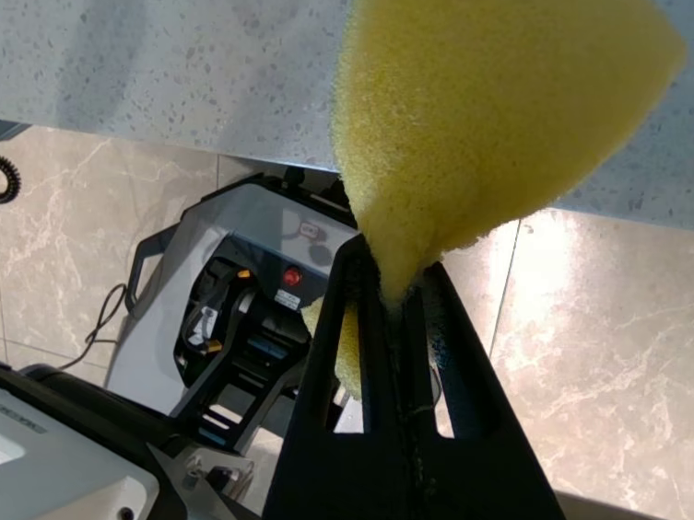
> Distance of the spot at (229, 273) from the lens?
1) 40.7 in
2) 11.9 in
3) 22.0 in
1
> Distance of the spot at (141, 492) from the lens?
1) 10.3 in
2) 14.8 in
2
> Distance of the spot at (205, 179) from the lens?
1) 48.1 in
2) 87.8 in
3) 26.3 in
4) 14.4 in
1
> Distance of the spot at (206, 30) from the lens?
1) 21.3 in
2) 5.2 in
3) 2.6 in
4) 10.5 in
4
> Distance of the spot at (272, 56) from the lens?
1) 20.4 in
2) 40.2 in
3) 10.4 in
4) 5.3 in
3
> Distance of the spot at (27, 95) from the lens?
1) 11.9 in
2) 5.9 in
1
